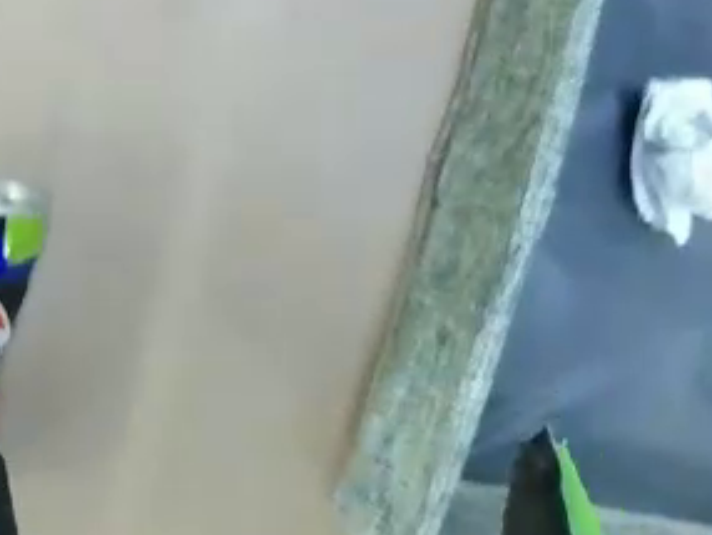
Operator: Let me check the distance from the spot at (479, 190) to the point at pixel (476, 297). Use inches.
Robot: 1.4 inches
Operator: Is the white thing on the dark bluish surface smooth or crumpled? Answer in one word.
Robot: Crumpled
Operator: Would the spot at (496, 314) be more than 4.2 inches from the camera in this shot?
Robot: yes
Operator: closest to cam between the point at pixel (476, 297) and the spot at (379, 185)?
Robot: the point at pixel (476, 297)
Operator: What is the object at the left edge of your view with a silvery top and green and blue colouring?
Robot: It looks like a drink can.
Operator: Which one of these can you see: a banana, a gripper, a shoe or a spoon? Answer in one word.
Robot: Gripper
